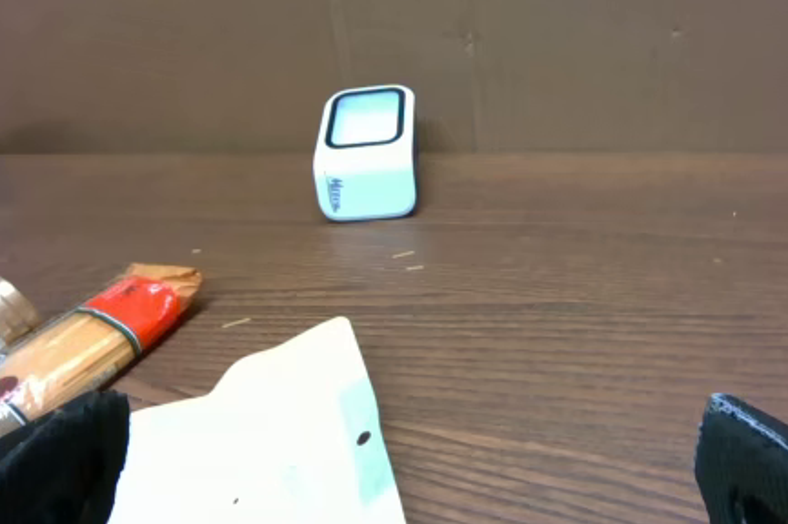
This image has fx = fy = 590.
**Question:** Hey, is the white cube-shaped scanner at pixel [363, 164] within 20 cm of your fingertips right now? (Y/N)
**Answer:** N

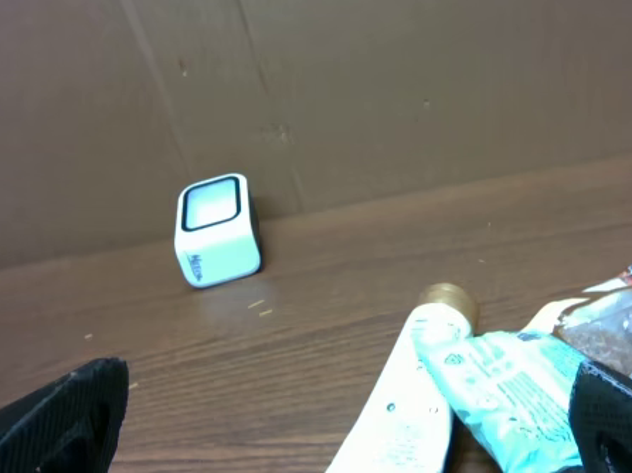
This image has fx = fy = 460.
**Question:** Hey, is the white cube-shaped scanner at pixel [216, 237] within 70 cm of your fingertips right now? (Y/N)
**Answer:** Y

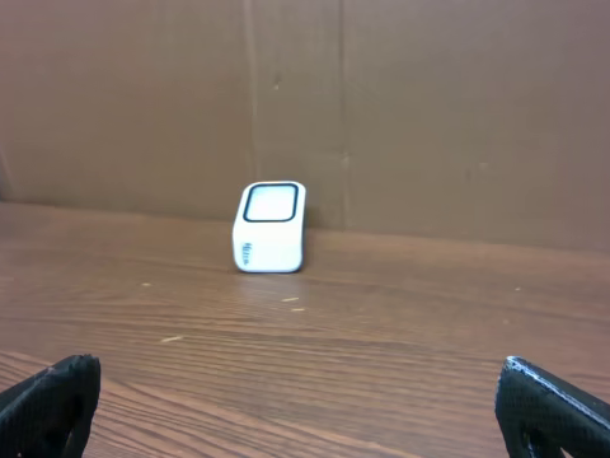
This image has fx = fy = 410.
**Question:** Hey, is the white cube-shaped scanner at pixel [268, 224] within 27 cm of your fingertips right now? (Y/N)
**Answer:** N

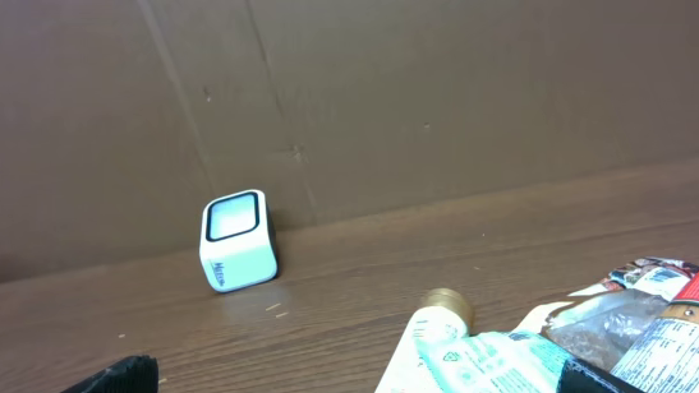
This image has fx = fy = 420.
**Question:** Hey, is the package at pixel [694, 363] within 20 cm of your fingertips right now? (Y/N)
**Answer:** N

